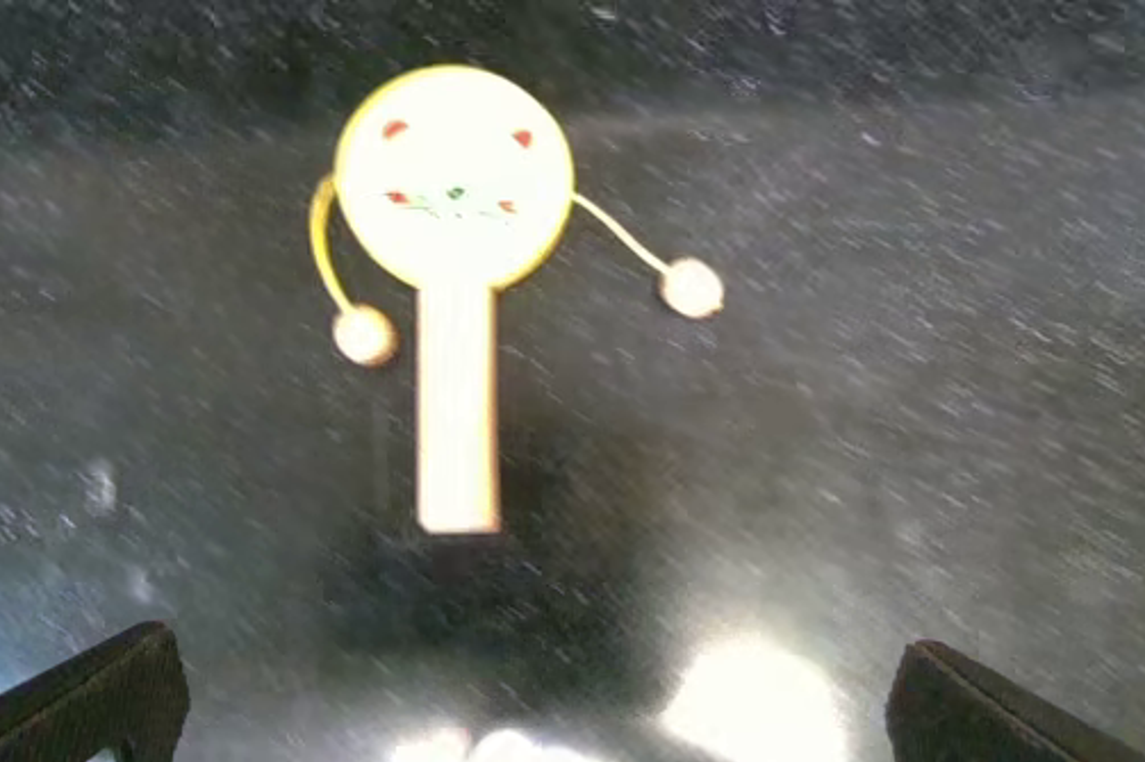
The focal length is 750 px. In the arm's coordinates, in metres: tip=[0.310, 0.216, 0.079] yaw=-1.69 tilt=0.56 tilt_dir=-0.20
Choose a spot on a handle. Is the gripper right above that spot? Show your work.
Handle: at (456, 433)
Spot straight below the gripper: (526, 570)
Offset right in the picture ≈ -0.016 m
Offset up in the picture ≈ 0.030 m
Picture right, in the arm's axes = (cos(yaw), sin(yaw)) = (cos(-1.69), sin(-1.69)) = (-0.119, -0.993)
Picture up, in the arm's axes = (-sin(yaw), cos(yaw)) = (0.993, -0.119)
Move = offset right × picture right + offset up × picture up = -0.016 × (-0.119, -0.993) + 0.030 × (0.993, -0.119) = (0.032, 0.012) m
New position = tip + move = (0.310, 0.216) + (0.032, 0.012) = (0.342, 0.228) m
Distance to move = √(0.032² + 0.012²) = 0.034 m
Lined up (within 0.02 m)? 0.034 ≥ 0.02, so no
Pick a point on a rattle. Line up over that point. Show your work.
Rattle: at (447, 208)
Spot straight below the gripper: (526, 570)
Offset right in the picture ≈ -0.020 m
Offset up in the picture ≈ 0.079 m
Picture right, in the arm's axes = (cos(yaw), sin(yaw)) = (cos(-1.69), sin(-1.69)) = (-0.119, -0.993)
Picture up, in the arm's axes = (-sin(yaw), cos(yaw)) = (0.993, -0.119)
Move = offset right × picture right + offset up × picture up = -0.020 × (-0.119, -0.993) + 0.079 × (0.993, -0.119) = (0.081, 0.010) m
New position = tip + move = (0.310, 0.216) + (0.081, 0.010) = (0.391, 0.226) m
Distance to move = √(0.081² + 0.010²) = 0.082 m
Lined up already (within 0.02 m)? 0.082 ≥ 0.02, so no
